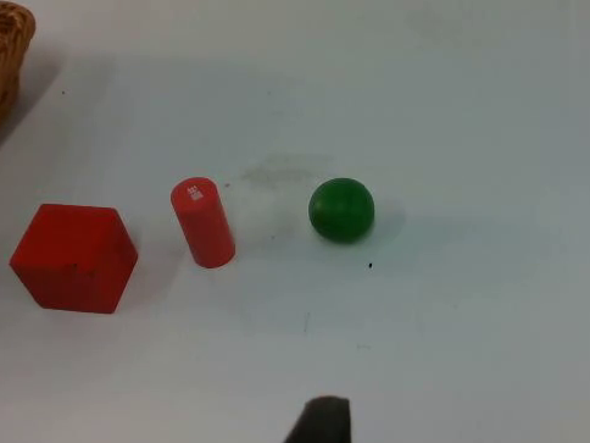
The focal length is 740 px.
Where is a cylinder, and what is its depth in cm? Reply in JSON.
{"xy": [205, 222], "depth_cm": 45.9}
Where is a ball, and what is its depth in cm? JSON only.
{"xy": [341, 210], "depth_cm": 48.0}
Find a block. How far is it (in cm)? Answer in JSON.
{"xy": [72, 256], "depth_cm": 43.8}
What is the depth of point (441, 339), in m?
0.450
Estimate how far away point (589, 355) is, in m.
0.439
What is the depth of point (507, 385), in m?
0.429
